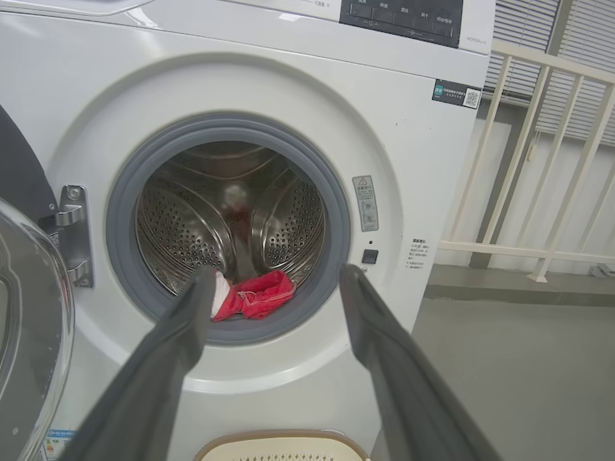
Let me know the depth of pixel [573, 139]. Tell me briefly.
Along the camera's viewing axis, pixel [573, 139] is 155.7 centimetres out.

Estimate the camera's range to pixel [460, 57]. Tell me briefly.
The range from the camera to pixel [460, 57] is 40.2 centimetres.

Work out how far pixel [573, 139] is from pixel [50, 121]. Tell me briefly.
Pixel [573, 139] and pixel [50, 121] sit about 198.9 centimetres from each other.

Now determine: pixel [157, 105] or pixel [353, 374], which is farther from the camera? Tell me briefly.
Between pixel [157, 105] and pixel [353, 374], the more distant from the lens is pixel [353, 374].

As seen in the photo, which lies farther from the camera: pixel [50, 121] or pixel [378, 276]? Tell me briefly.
Of pixel [50, 121] and pixel [378, 276], the one sitting further away is pixel [378, 276].

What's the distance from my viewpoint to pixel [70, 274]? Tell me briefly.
In camera coordinates, pixel [70, 274] has a depth of 36.2 centimetres.

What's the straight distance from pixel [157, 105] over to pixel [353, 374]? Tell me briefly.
Between pixel [157, 105] and pixel [353, 374], the distance is 49.0 centimetres.

